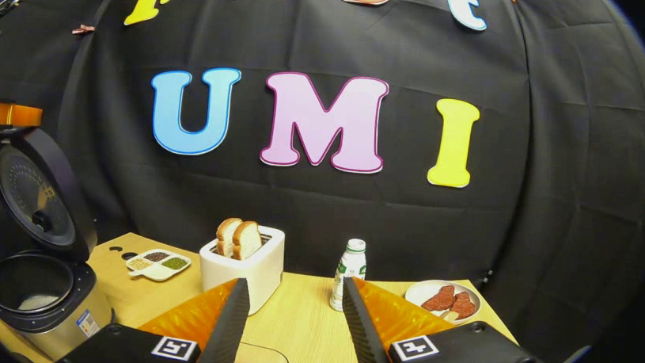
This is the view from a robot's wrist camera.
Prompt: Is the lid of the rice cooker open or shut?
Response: The lid of the rice cooker is open.

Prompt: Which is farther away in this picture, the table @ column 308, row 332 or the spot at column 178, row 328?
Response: table @ column 308, row 332

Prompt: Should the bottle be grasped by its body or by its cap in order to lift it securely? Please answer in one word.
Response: Body

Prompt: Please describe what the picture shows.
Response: The picture shows a wooden table holding a rice cooker, a divided dish, a white toaster with bread, a bottle and a plate of food, with two orange gripper fingers in the foreground and colourful letters on a black cloth behind.

